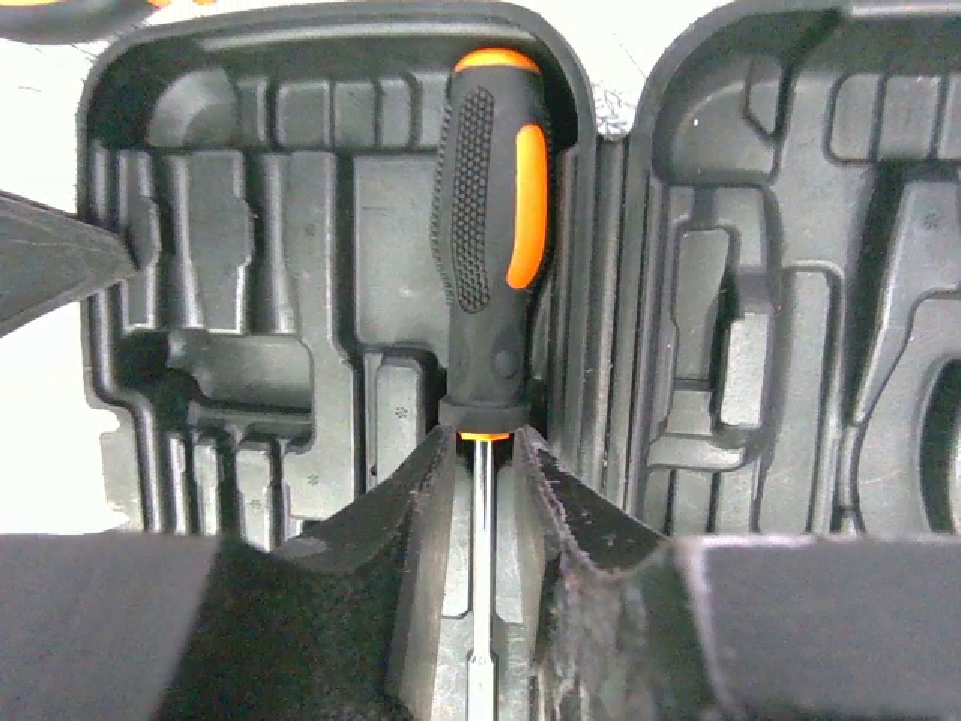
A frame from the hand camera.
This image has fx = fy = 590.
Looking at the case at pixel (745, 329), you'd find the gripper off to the left in this shot.
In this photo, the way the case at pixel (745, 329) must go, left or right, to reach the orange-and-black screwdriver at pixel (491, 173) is left.
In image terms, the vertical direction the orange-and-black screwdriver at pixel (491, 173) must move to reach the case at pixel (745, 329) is down.
